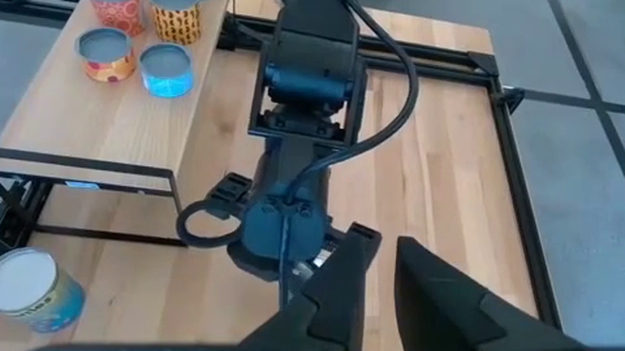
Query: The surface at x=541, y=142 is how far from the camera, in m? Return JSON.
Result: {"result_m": 1.99}
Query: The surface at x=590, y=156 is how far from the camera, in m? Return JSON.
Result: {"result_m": 1.99}
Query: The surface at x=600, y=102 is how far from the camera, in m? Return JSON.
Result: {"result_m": 2.22}
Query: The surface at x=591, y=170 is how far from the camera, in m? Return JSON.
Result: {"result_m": 1.94}
